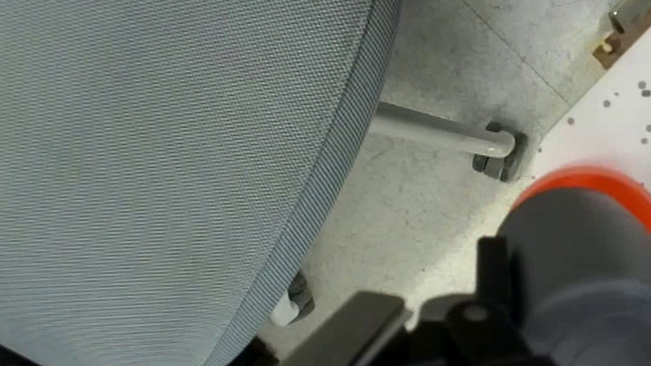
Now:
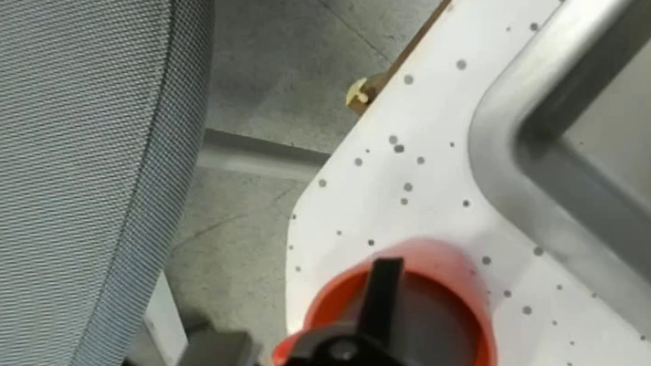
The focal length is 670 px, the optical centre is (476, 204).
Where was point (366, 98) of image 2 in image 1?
[610, 48]
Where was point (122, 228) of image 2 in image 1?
[311, 165]
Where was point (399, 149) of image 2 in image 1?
[646, 93]
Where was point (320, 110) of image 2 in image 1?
[422, 75]
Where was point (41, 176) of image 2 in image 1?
[245, 113]
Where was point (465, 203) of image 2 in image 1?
out of view
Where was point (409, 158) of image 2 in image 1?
out of view
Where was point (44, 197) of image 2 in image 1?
[246, 132]
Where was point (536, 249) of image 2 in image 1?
out of view
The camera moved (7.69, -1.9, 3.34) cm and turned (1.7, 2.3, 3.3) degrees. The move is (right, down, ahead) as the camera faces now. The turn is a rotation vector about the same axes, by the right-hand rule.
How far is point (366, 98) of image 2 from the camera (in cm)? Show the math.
Same point in image 1: (610, 48)
Lens distortion: small
Corrected for the turn = (610, 48) rotated by (-1.7, -2.3, -3.3) degrees = (573, 63)
Shift in x = 573 - 366 = 207 px
Pixels from centre = 573 - 476 = 97 px
Depth = (focal length · move right - pixels from centre · move ahead) / shift = (670 · 7.69 - 97 · 3.34) / 207 = (5152.3 - 323.98) / 207 = 4828.32 / 207 = 23.3 cm
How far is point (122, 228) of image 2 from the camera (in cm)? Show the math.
Same point in image 1: (311, 165)
Lens distortion: small
Corrected for the turn = (311, 165) rotated by (-1.7, -2.3, -3.3) degrees = (281, 195)
Shift in x = 281 - 122 = 159 px
Pixels from centre = 281 - 476 = -195 px
Depth = (focal length · move right - pixels from centre · move ahead) / shift = (670 · 7.69 - (-195) · 3.34) / 159 = (5152.3 - (-651.3)) / 159 = 5803.6 / 159 = 36.5 cm
